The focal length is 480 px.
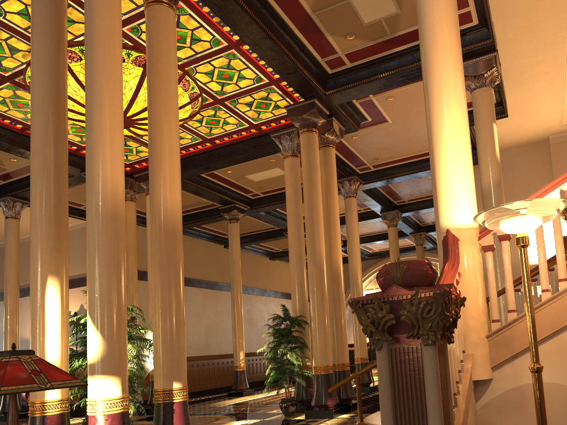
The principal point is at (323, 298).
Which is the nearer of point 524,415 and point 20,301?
point 524,415

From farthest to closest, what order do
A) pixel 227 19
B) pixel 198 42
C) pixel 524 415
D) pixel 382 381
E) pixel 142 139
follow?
pixel 142 139 → pixel 198 42 → pixel 227 19 → pixel 524 415 → pixel 382 381

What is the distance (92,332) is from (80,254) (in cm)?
1409

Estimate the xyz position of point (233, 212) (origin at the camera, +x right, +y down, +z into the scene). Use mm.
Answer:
(-2764, -2649, 14914)

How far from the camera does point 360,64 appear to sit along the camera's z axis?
853 centimetres

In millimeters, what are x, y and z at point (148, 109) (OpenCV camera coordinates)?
(-2016, -2165, 5515)

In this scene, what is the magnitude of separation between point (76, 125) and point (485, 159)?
8.14 meters

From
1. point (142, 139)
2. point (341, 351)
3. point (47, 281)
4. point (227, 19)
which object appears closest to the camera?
point (47, 281)

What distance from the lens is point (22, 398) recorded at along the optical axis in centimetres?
1507

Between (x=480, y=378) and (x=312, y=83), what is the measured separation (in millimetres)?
6658

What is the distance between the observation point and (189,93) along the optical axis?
868 centimetres

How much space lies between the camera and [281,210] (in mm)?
16988

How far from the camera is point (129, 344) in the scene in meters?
5.39

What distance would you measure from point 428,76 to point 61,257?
13.0 feet

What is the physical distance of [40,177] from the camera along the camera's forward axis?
4.94 metres

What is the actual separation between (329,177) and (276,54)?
2.77m

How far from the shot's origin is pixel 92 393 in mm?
4377

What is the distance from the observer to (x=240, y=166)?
41.9 feet

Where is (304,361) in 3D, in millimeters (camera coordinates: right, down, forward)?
(-330, 1290, 9785)

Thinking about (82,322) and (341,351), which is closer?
(82,322)

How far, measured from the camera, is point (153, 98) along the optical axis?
5.46 m

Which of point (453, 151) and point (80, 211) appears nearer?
point (453, 151)

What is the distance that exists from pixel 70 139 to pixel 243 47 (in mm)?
5051
